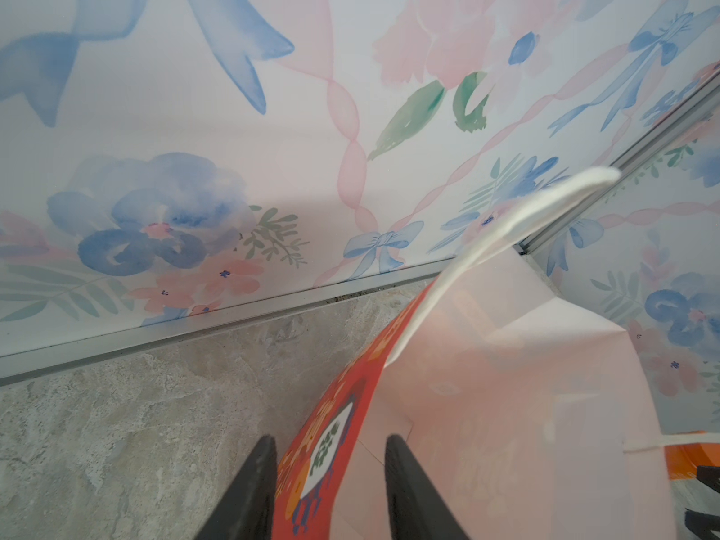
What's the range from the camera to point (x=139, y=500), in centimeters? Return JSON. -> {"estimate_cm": 25.7}
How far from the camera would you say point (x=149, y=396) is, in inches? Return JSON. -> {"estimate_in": 11.9}
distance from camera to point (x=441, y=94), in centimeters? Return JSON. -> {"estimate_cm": 30.5}
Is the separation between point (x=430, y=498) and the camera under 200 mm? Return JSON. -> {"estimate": true}
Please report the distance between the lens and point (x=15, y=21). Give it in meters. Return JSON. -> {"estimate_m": 0.134}
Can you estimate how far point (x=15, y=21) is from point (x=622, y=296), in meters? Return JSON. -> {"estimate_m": 0.928}
